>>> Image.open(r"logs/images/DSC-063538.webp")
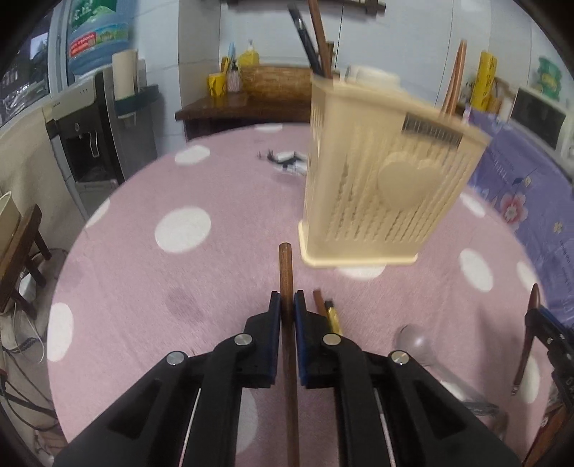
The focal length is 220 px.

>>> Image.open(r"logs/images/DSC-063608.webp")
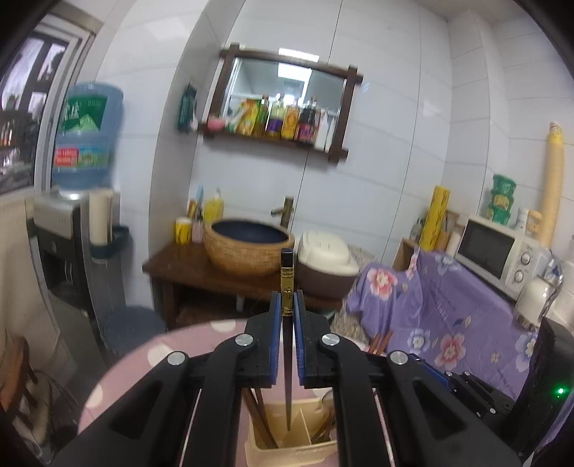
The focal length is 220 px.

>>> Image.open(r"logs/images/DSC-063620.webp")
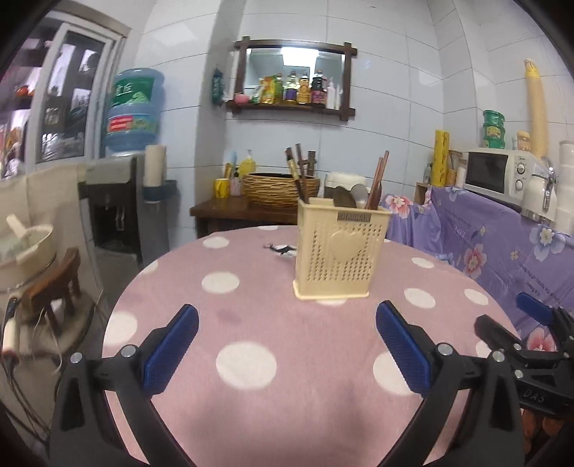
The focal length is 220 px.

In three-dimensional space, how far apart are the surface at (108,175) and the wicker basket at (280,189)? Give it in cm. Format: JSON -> {"estimate_cm": 75.6}
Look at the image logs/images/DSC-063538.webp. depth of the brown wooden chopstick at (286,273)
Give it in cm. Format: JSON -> {"estimate_cm": 14.1}
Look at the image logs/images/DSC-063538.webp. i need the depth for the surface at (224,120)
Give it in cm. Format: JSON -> {"estimate_cm": 71.1}
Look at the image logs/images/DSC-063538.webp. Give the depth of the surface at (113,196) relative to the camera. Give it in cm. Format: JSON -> {"estimate_cm": 26.7}
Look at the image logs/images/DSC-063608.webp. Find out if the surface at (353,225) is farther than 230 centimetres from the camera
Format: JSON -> {"estimate": false}
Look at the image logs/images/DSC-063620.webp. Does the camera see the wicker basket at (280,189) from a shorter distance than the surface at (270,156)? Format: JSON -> {"estimate": true}
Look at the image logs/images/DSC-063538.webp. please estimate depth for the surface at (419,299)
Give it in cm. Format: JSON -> {"estimate_cm": 18.5}
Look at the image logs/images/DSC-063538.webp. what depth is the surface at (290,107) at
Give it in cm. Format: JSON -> {"estimate_cm": 63.7}
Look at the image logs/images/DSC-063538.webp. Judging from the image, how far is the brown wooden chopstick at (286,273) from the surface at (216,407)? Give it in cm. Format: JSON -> {"estimate_cm": 10.2}
